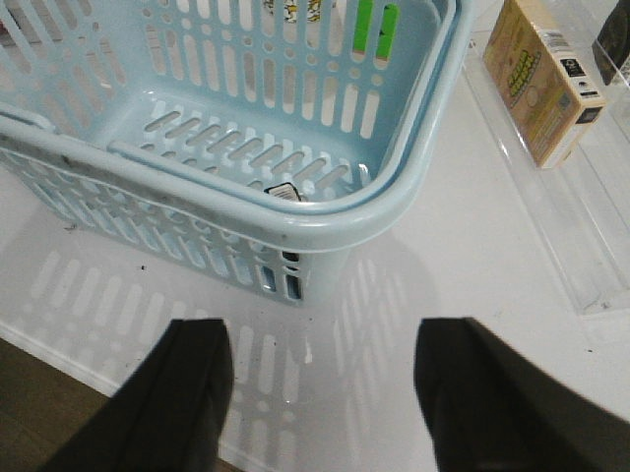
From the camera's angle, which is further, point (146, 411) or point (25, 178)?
point (25, 178)

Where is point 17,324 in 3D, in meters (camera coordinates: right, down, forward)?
(-0.224, 0.076, 0.372)

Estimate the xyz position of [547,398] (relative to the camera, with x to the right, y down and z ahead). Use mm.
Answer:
(37, 28, 77)

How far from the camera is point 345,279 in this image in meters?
0.400

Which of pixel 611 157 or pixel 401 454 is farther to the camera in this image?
pixel 611 157

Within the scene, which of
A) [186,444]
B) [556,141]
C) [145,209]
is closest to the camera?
[186,444]

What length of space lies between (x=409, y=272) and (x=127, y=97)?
12.35 inches

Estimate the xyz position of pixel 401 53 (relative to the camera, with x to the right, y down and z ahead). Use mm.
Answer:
(65, -124, 353)

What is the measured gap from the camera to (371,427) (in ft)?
1.125

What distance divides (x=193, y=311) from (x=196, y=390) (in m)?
0.307

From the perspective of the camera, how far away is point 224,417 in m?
0.104

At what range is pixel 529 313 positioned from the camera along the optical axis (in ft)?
1.278

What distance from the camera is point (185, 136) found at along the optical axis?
46.3 centimetres

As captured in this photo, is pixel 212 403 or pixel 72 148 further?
pixel 72 148

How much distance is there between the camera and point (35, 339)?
36.7 centimetres

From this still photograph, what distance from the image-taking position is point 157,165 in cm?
22.0

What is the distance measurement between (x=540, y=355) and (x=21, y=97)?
435 millimetres

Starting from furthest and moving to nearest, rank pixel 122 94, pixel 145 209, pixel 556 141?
pixel 122 94 > pixel 556 141 > pixel 145 209

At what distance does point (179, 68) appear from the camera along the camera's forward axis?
47.4 cm

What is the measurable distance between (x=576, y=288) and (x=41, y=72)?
0.457 meters

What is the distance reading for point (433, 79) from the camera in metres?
0.260

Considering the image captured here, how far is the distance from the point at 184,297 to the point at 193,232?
99 millimetres

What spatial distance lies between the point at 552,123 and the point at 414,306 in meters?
0.203
